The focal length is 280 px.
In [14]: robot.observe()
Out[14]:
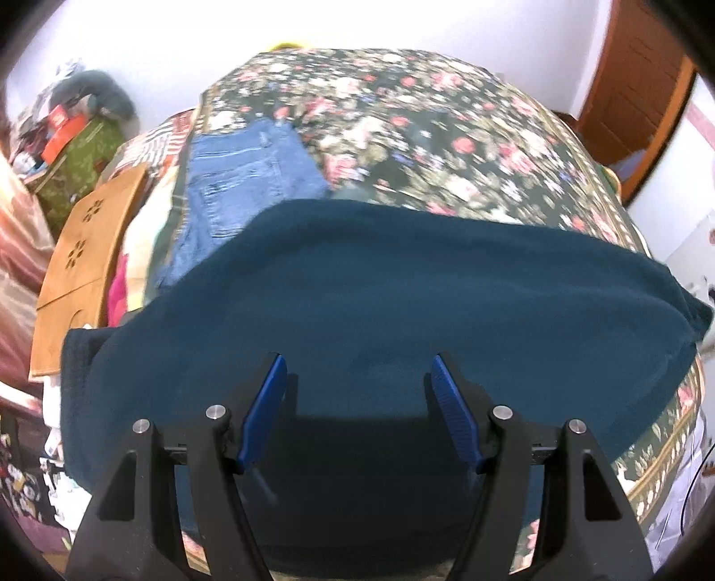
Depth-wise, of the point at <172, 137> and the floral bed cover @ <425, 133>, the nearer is the floral bed cover @ <425, 133>.
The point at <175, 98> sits 918 mm from the camera.
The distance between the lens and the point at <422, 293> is 170 mm.
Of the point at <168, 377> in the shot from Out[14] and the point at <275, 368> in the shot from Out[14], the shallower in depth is the point at <275, 368> in the shot from Out[14].
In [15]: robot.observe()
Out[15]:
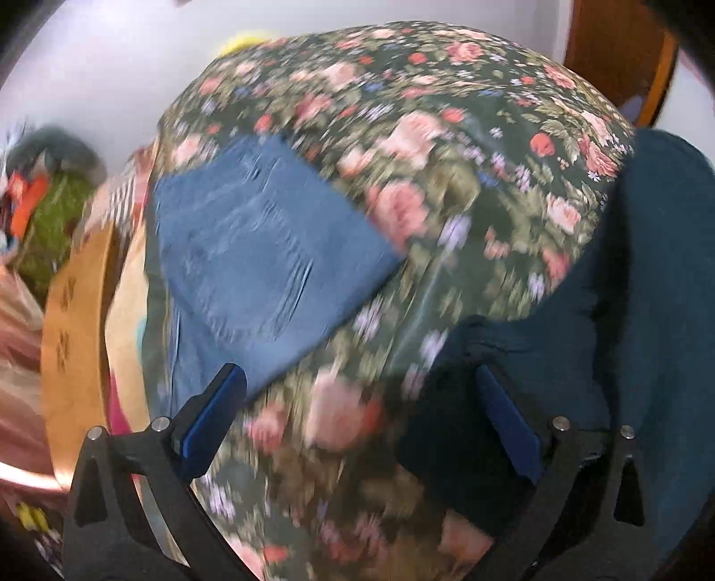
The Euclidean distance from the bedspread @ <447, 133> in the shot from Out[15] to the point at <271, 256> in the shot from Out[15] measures 169 mm.
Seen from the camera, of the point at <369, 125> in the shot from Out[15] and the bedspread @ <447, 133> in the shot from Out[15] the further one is the point at <369, 125> in the shot from Out[15].
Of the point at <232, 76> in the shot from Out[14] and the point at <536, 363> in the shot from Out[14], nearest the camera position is the point at <536, 363> in the shot from Out[14].
